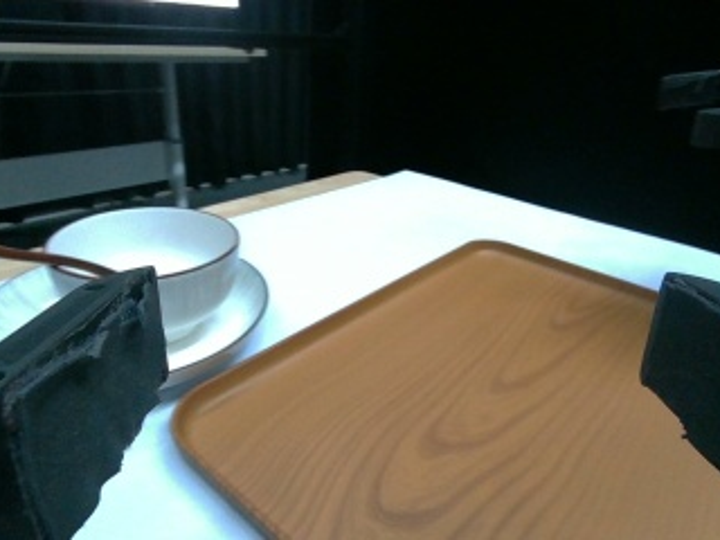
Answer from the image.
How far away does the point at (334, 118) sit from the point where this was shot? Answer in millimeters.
1667 millimeters.

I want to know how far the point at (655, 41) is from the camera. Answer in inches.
37.1 inches.

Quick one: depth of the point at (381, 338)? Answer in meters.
0.353 meters.

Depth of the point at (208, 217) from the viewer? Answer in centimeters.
35.3 centimeters.

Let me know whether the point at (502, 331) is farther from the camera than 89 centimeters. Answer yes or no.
No.

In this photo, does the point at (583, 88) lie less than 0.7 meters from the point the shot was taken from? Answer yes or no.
No.

